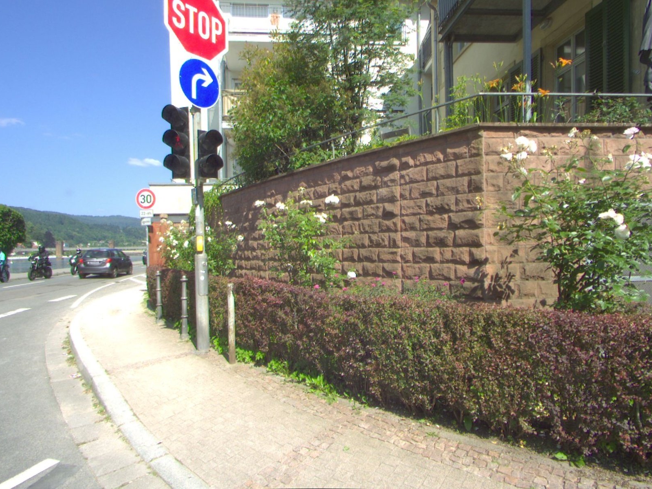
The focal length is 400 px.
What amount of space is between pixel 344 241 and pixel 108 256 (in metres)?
18.2

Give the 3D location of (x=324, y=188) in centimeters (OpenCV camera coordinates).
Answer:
(-3, -78, 587)

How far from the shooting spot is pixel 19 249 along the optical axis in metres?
26.2

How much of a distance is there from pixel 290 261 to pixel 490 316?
258cm

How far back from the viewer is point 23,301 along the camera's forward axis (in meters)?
11.0

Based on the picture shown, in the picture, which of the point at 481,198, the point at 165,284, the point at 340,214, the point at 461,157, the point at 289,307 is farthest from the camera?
the point at 165,284

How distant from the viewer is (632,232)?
2555 millimetres

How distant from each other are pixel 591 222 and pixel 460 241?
1.49 meters

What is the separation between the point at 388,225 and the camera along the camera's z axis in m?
5.01

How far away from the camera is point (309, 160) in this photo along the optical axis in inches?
257

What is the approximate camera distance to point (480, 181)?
418cm

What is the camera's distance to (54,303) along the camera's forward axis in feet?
34.7

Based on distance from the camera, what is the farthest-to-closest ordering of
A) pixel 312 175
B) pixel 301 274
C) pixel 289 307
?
pixel 312 175, pixel 301 274, pixel 289 307

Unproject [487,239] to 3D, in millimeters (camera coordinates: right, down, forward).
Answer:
(1650, -46, 4152)

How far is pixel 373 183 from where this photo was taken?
17.0 feet

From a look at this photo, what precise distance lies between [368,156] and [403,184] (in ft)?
2.15

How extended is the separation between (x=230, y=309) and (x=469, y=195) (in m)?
2.89

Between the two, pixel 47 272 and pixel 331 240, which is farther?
pixel 47 272

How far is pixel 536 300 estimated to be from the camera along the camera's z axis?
4.19m

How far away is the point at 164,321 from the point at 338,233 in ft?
11.9

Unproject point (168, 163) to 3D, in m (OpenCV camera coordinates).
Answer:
(-1.89, -0.93, 4.75)

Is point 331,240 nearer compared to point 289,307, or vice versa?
point 289,307

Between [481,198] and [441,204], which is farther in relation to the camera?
[441,204]
